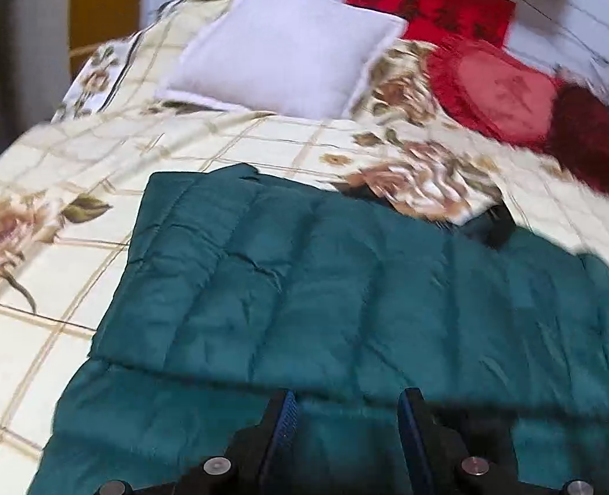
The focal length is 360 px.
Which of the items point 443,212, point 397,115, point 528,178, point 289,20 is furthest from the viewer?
point 397,115

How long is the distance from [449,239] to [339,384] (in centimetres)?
14.6

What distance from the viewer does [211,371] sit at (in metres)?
0.164

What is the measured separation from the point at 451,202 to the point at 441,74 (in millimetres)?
637

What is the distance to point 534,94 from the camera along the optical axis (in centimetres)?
79.2

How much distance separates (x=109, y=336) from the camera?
0.179 metres

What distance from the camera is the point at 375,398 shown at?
0.155 metres

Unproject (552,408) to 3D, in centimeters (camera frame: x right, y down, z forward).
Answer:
(13.9, 8.7, 15.1)

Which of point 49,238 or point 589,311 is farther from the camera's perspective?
point 49,238

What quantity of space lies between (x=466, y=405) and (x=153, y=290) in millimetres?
181

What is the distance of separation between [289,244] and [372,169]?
27.5 centimetres

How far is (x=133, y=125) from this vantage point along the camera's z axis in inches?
22.52

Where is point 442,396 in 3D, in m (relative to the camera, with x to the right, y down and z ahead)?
(0.066, 0.071, 0.152)

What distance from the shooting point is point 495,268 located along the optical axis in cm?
23.0

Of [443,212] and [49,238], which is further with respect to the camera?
[443,212]

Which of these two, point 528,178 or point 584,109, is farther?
point 584,109

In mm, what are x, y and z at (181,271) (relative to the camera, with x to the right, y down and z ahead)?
(-73, 12, 203)

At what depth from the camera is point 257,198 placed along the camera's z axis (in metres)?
0.257

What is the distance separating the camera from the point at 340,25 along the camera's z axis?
2.137ft

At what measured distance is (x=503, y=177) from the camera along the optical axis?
1.689 ft

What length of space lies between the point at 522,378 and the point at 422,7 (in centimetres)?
103.7

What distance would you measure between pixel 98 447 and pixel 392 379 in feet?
0.495

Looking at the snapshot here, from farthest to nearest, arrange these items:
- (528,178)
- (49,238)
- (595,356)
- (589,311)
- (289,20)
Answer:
(289,20), (528,178), (49,238), (589,311), (595,356)
